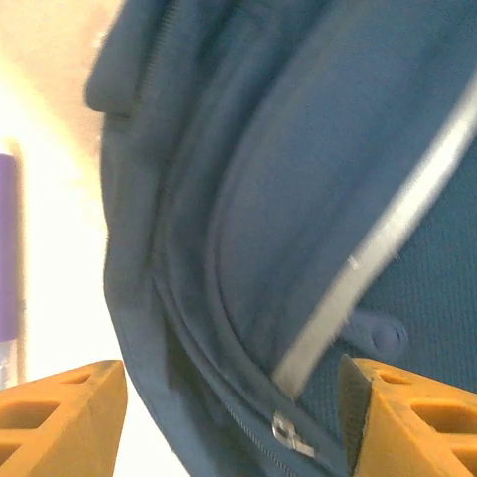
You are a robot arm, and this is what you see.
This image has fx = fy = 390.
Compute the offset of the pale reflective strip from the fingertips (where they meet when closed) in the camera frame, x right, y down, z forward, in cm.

6.0, -5.0, 3.0

